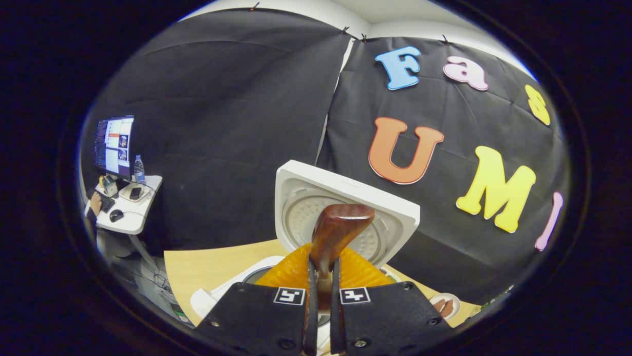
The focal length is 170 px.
Query: Which is the far one, the open lid seen at (351, 196) or the spoon seen at (338, 227)?
Result: the open lid
Query: Tell me how far into the scene the surface at (421, 157) sits, measured from the camera. Measure in meters.
Result: 0.58m
Query: Depth reading at the surface at (235, 124) in meters?
Result: 0.79m
Query: What distance separates the surface at (361, 209) from the camera in meters?
Result: 0.09m
Query: Please determine whether the surface at (400, 124) is closer to the camera than the surface at (298, 128). Answer yes or no.
Result: yes
Query: please estimate depth for the surface at (353, 272)
Measure in meters.
Result: 0.09m
Query: Depth to the surface at (328, 139), please. Measure in meters.
Result: 0.89m
